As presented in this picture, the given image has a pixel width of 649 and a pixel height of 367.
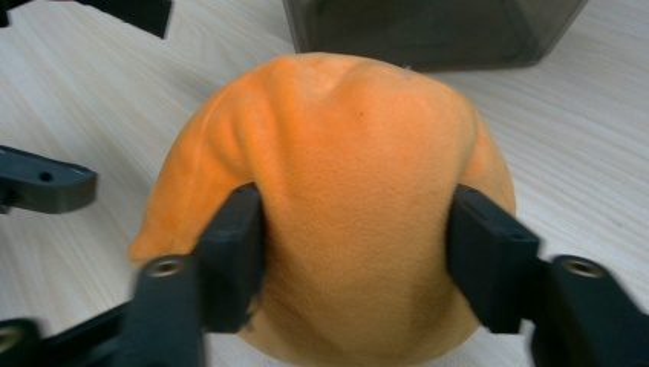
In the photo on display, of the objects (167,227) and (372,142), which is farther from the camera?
(167,227)

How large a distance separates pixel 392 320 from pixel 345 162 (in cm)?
4.3

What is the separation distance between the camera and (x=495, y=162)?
108 millimetres

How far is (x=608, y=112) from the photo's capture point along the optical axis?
0.737ft

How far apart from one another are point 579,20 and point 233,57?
11.71 inches

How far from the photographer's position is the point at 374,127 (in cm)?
8.6

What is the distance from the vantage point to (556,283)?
0.06 metres

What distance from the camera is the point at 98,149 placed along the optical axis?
0.24 m

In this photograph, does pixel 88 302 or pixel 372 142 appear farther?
pixel 88 302

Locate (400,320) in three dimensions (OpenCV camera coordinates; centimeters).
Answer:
(2.0, 3.6, 8.6)

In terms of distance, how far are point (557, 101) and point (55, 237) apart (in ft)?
1.12

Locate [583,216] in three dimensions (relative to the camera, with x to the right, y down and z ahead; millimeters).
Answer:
(146, 19, 185)

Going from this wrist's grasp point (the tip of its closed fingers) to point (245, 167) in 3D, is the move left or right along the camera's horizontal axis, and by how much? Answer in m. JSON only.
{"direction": "left", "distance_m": 0.031}

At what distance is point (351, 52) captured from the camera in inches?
9.56

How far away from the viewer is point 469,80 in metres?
0.25

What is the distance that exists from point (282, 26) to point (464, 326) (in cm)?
29.0

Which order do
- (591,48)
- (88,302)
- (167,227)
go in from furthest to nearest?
(591,48) → (88,302) → (167,227)

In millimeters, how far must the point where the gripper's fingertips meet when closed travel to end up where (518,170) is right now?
144

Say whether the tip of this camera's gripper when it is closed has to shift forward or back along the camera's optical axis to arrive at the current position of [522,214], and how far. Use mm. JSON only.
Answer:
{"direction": "forward", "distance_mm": 75}

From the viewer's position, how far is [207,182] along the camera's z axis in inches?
3.90

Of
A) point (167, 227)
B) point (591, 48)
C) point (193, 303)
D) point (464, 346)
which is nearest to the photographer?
point (193, 303)

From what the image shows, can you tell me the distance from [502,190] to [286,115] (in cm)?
7.5

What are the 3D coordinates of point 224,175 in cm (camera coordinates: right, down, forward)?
(-2.9, -0.2, 9.7)

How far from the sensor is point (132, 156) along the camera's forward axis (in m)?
0.23

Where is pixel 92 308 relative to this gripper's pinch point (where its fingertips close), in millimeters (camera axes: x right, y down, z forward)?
(-132, 60, 63)

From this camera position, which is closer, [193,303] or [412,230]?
[193,303]

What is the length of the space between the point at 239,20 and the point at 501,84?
0.782 feet
